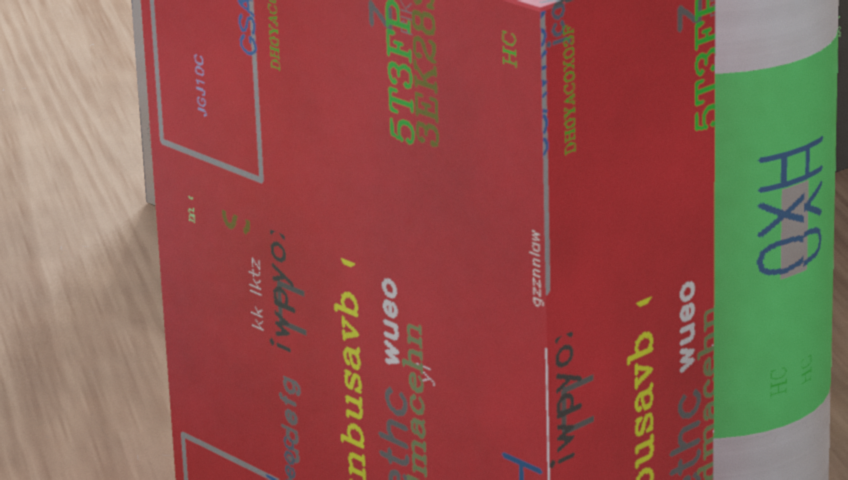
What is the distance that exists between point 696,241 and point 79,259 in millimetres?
375

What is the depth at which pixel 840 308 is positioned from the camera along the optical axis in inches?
41.34

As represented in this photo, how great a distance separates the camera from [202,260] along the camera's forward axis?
0.861 metres

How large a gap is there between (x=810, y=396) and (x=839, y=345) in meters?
0.140

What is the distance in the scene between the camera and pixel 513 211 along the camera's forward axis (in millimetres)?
756

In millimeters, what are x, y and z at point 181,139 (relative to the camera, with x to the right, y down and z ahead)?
(-67, -28, 852)

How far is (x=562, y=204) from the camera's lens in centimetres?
75.1

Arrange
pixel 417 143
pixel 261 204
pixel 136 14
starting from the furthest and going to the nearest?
pixel 136 14, pixel 261 204, pixel 417 143

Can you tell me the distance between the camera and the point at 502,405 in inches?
30.75

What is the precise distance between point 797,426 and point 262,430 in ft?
0.504

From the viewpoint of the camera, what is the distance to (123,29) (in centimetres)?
134.4

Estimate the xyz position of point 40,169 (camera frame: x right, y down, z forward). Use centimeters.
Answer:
(-14.8, -2.7, 119.4)

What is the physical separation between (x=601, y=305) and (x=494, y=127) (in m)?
0.055

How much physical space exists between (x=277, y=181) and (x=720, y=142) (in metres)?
0.121

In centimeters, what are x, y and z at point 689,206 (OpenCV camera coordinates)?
(6.8, -0.9, 78.5)

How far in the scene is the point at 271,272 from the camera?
2.751 feet

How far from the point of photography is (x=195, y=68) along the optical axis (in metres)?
0.837

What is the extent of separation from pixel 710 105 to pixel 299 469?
164mm

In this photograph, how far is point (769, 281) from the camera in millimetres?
860

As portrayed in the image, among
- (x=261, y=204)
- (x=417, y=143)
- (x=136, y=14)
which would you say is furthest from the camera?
(x=136, y=14)

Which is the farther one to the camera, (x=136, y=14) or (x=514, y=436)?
(x=136, y=14)

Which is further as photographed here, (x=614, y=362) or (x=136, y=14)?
(x=136, y=14)

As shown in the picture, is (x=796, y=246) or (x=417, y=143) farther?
(x=796, y=246)
